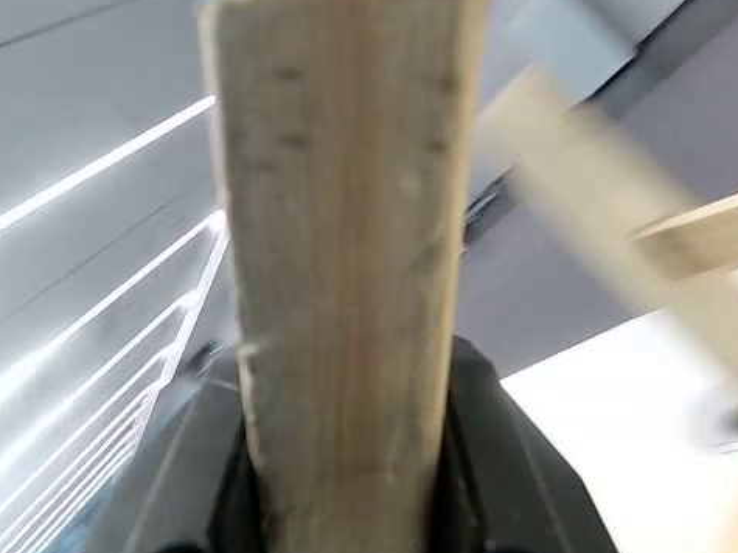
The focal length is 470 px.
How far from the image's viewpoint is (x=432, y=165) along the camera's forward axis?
5.4 cm

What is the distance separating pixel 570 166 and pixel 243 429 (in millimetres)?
202

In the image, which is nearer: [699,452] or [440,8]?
[440,8]

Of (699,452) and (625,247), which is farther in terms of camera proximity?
(699,452)

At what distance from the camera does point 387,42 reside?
0.050m

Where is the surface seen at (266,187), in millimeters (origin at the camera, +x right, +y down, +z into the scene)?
(-12, -10, 54)

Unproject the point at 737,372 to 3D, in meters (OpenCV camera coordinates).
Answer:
(0.167, 0.044, 0.216)

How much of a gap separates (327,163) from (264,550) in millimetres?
51

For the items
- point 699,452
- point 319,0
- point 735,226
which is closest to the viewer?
point 319,0

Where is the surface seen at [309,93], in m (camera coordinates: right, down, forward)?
(-0.006, -0.019, 0.051)

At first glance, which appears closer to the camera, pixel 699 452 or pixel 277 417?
pixel 277 417

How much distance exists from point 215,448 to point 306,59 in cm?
4.6

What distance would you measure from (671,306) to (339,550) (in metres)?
0.211

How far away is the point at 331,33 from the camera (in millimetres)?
50

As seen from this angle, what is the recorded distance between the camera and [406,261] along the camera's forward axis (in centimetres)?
5.6

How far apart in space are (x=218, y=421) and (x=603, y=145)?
21.9 cm

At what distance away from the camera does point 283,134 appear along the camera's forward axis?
0.173ft

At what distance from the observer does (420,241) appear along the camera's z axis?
5.6 cm

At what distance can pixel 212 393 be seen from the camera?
0.209 ft

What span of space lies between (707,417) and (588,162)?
19.0 centimetres

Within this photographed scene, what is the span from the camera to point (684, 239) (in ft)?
0.672

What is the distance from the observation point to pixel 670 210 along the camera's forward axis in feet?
0.701

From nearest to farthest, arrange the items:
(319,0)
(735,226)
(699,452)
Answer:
1. (319,0)
2. (735,226)
3. (699,452)
